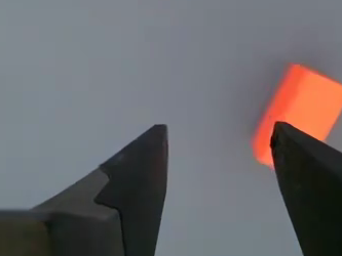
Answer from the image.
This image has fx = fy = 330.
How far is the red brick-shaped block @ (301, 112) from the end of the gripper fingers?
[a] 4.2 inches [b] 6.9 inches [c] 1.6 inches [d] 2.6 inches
a
